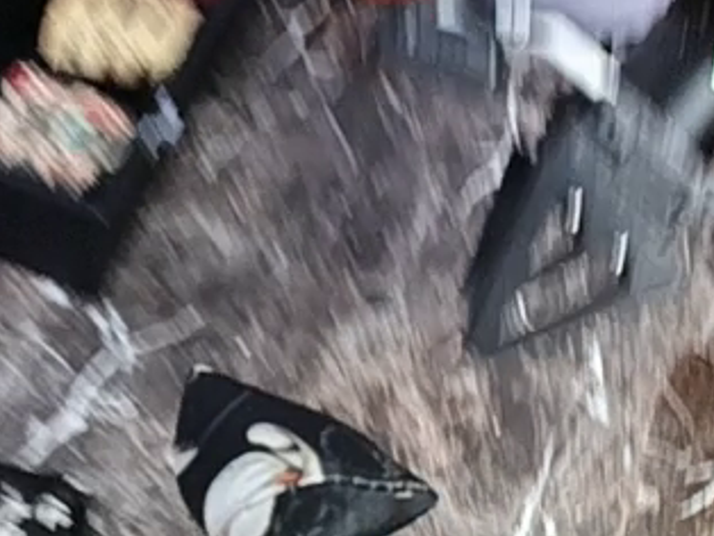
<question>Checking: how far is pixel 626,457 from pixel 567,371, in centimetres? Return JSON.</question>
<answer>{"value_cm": 6.0}</answer>
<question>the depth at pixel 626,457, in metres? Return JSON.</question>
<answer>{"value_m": 0.412}</answer>
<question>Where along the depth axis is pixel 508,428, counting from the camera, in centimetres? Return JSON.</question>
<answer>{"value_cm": 40.4}</answer>
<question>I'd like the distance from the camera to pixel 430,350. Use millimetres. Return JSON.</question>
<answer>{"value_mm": 418}</answer>
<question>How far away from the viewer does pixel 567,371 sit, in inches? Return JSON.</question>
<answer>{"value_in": 17.0}</answer>
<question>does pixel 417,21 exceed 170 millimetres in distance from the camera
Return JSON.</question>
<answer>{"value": true}</answer>
